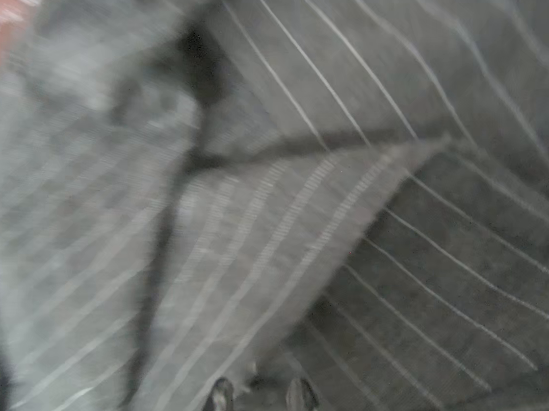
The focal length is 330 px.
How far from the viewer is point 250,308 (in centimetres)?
11.7

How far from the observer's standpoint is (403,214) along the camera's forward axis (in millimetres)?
112

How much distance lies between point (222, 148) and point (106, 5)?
0.201 ft

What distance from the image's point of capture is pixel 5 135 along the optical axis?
135mm

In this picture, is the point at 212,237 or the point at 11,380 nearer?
the point at 212,237

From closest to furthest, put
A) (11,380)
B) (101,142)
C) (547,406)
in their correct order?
1. (547,406)
2. (101,142)
3. (11,380)

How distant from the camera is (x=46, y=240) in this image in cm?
13.1

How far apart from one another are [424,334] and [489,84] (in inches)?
2.96

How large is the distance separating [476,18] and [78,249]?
15.5 cm

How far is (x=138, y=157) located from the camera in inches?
4.72

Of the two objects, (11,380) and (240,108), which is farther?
(11,380)

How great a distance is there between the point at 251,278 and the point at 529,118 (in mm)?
95

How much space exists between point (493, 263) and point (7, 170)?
184mm

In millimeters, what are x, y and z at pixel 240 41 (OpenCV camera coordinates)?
(-13, -58, 124)

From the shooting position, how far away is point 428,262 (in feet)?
0.36

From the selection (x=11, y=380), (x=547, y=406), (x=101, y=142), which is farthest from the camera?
(x=11, y=380)

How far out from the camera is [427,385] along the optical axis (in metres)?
0.11

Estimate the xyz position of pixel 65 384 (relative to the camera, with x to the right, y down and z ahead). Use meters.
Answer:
(-0.086, 0.069, 0.131)

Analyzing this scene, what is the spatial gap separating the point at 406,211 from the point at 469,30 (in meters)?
0.05

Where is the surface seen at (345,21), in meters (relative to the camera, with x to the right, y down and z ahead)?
(0.024, -0.058, 0.114)

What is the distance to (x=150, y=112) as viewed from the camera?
0.386ft

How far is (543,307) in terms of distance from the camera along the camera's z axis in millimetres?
100

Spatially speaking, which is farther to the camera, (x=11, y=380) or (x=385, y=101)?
(x=11, y=380)
